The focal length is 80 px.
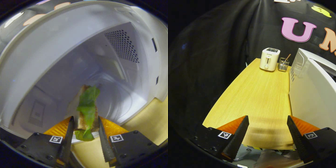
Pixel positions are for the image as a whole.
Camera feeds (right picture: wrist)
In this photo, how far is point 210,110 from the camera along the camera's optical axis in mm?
272

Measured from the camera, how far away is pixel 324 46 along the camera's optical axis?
341 mm

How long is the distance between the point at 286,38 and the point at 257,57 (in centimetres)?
37.3

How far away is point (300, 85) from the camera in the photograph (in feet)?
0.857

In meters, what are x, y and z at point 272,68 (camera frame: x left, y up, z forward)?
(-0.147, 0.134, 0.526)

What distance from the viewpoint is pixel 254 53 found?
2.375 ft

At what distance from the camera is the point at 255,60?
2.318 feet

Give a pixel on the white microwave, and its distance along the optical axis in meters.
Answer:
[303,60], 0.263 meters

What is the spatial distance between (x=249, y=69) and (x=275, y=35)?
470 mm

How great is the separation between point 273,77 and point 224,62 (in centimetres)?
38.1

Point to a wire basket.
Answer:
(283, 65)

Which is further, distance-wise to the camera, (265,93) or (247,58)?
(247,58)

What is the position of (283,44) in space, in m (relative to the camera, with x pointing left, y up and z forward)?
(-0.286, 0.448, 0.593)

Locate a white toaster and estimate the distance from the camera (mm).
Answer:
(269, 59), 480 mm

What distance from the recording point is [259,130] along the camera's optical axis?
0.227 meters

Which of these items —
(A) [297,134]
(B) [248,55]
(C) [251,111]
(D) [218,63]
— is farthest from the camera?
(B) [248,55]

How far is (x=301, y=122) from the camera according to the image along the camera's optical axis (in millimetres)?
87

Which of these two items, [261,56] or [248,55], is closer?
[261,56]

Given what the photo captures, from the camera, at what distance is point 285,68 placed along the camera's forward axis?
56.5 centimetres

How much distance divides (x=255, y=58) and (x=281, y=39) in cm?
35.0
